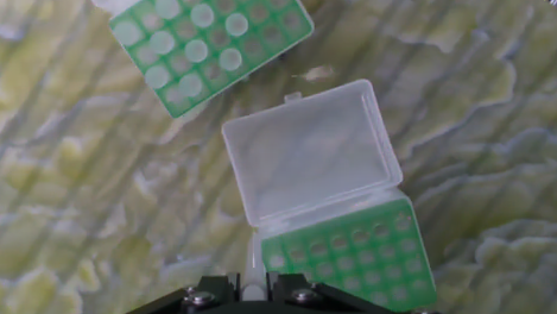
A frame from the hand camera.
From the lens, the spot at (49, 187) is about 533 mm away.
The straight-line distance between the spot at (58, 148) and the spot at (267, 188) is 210 mm.
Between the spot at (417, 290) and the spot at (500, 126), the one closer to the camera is the spot at (417, 290).
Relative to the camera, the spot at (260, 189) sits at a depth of 540 mm.
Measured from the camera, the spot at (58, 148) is 523 mm away.
